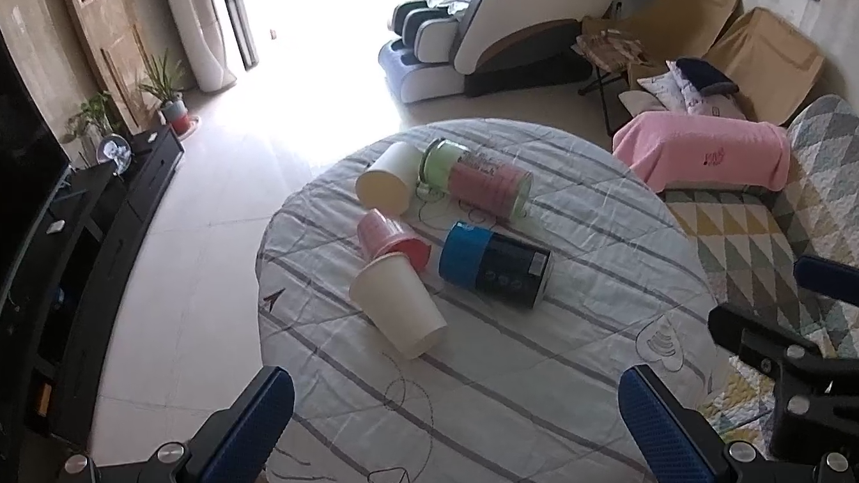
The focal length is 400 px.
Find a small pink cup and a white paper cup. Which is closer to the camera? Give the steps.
Small pink cup: at (382, 236), depth ≈ 40.4 cm
White paper cup: at (389, 291), depth ≈ 36.2 cm
Depths: 36.2 < 40.4
Closer: white paper cup
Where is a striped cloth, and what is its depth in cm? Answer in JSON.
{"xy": [499, 432], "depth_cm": 33.6}
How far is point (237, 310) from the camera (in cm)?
120.9
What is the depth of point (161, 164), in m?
1.499
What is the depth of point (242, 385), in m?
1.051
